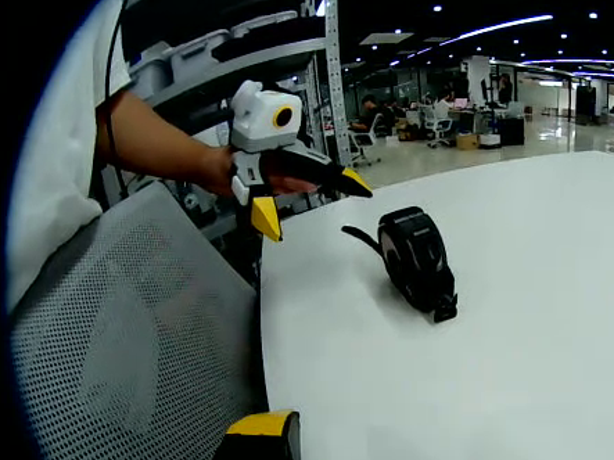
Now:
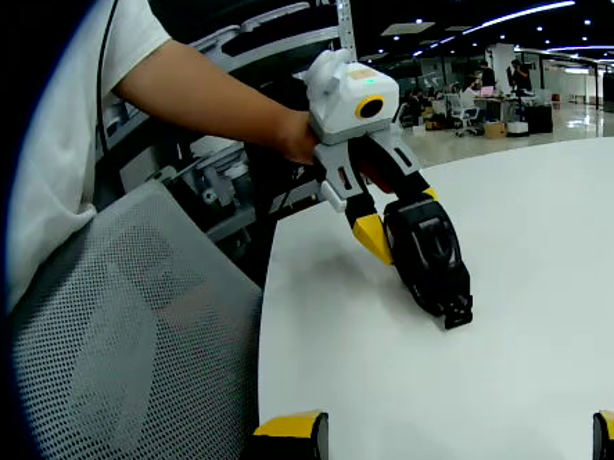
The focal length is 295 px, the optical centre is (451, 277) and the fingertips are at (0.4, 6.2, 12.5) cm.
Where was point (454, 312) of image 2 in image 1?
[442, 308]
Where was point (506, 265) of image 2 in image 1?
[485, 271]
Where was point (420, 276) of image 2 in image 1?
[413, 278]
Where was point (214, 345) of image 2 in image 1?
[214, 342]
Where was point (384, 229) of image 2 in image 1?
[379, 236]
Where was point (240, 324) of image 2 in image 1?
[239, 323]
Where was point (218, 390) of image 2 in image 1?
[221, 384]
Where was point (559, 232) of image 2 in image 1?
[530, 242]
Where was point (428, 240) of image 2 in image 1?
[422, 247]
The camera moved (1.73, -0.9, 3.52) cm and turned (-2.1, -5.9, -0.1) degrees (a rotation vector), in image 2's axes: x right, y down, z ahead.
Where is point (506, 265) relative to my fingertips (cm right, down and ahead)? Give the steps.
In image 1: (485, 271)
Lens distortion: small
With the camera's turn undone = (485, 271) rotated by (2.1, 5.9, 0.1) degrees = (516, 260)
Disparity in x = 516 - 506 = 10 px
Pixels from centre = 516 - 451 = 65 px
Depth = (focal length * move right - pixels from centre * move ahead) / disparity = (295 * 1.73 - 65 * 3.52) / 10 = (510.35 - 228.8) / 10 = 281.55 / 10 = 28.2 cm
Right of the camera ≈ 5.4 cm
Down from the camera ≈ -1.2 cm
From the fingertips = (right, down, depth) - fingertips = (5.4, -1.2, 28.2) - (0.4, 6.2, 12.5) = (5.0, -7.4, 15.7) cm
Would the fingertips close on that exact spot? no
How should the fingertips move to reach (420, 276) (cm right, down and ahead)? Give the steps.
In image 1: (413, 278)
Lens distortion: small
With the camera's turn undone = (413, 278) rotated by (2.1, 5.9, 0.1) degrees = (444, 267)
Disparity in x = 444 - 420 = 24 px
Pixels from centre = 444 - 451 = -7 px
Depth = (focal length * move right - pixels from centre * move ahead) / disparity = (295 * 1.73 - (-7) * 3.52) / 24 = (510.35 - (-24.64)) / 24 = 534.99 / 24 = 22.3 cm
Right of the camera = (x - centre x) * depth / focal length = (420 - 451) * 22.3 / 295 = -2.3 cm
Down from the camera = (y - centre y) * depth / focal length = (276 - 277) * 22.3 / 295 = -0.1 cm
From the fingertips = (right, down, depth) - fingertips = (-2.3, -0.1, 22.3) - (0.4, 6.2, 12.5) = (-2.7, -6.3, 9.8) cm
Would the fingertips close on that exact spot? no
